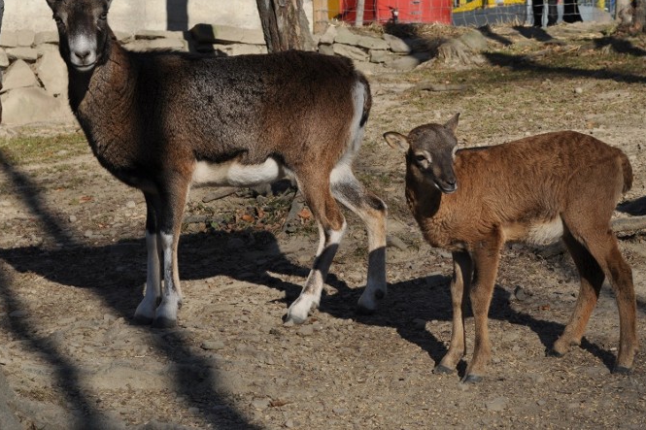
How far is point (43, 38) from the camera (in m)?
12.734
